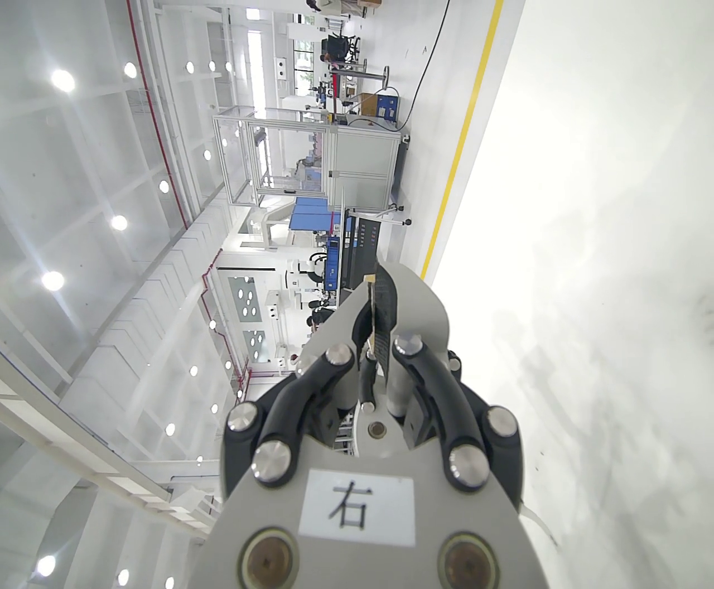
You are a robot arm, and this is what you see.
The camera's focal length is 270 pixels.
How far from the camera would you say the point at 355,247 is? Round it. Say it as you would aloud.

Three hundred centimetres.

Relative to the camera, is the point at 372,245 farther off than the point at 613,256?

Yes.

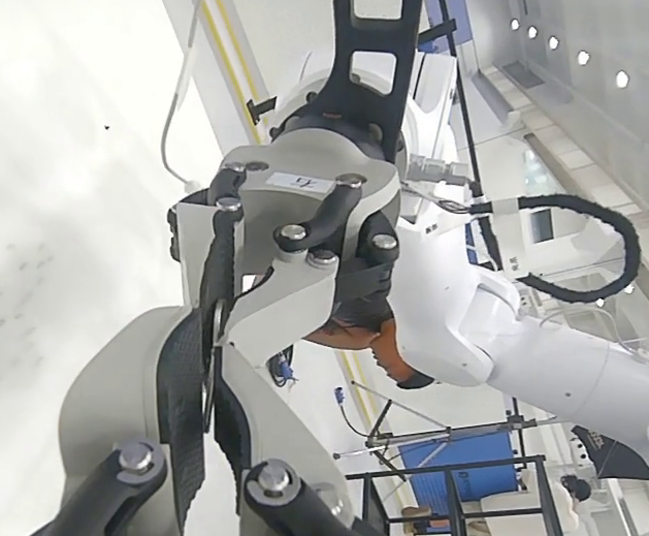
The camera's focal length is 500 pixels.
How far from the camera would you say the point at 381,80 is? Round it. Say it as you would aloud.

Twenty-four centimetres.

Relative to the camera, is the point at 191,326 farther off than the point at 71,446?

Yes.

